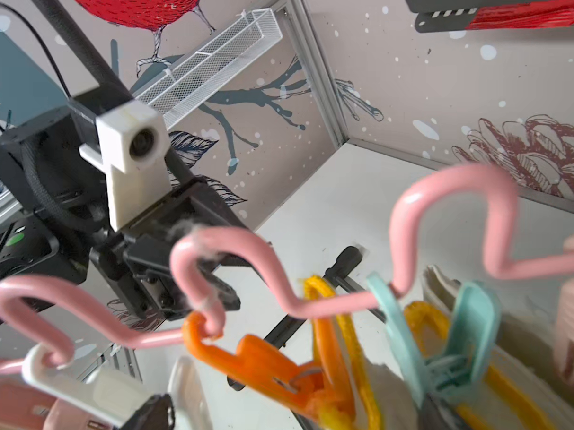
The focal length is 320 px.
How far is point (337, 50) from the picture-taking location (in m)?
0.74

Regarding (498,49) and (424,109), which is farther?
(424,109)

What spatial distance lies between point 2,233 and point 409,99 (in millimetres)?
677

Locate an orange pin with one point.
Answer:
[268,368]

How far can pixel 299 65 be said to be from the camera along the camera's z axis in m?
0.79

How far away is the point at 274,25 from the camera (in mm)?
605

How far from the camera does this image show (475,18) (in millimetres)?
306

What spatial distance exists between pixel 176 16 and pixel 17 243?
524 millimetres

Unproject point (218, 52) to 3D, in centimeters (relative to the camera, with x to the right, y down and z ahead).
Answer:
(-13.0, -28.8, 62.0)

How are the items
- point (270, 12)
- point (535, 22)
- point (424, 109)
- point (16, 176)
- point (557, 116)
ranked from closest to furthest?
point (16, 176)
point (535, 22)
point (557, 116)
point (270, 12)
point (424, 109)

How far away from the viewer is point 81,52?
270 mm

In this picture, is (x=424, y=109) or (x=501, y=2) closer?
(x=501, y=2)

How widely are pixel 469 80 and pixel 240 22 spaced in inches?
17.16

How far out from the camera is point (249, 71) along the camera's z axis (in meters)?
0.73

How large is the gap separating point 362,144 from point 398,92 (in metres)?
0.18

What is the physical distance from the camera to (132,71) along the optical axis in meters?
0.61

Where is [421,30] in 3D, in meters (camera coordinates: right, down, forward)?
(0.154, -0.194, 0.367)

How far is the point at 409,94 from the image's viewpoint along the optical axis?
0.66 m
